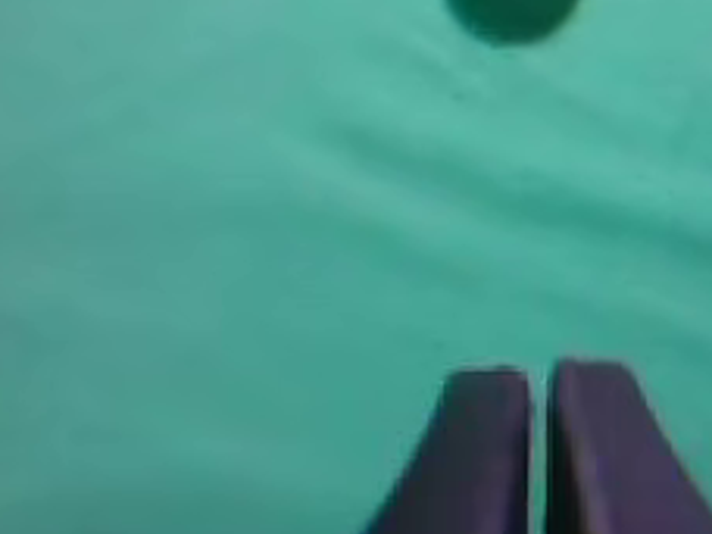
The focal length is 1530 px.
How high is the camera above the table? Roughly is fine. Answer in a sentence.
The camera is 34 centimetres above the table.
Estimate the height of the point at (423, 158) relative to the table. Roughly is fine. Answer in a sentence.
Relative to the table, the height of the point at (423, 158) is 0 centimetres.
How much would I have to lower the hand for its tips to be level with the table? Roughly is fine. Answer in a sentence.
The fingertips are 23 centimetres off the table.
